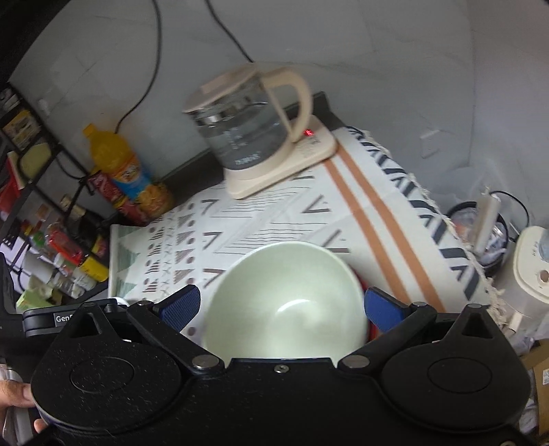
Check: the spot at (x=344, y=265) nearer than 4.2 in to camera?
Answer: no
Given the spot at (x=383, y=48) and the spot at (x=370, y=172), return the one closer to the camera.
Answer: the spot at (x=370, y=172)
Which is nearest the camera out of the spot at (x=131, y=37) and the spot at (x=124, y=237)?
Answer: the spot at (x=131, y=37)
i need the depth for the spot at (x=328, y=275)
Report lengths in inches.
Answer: approximately 9.1 in
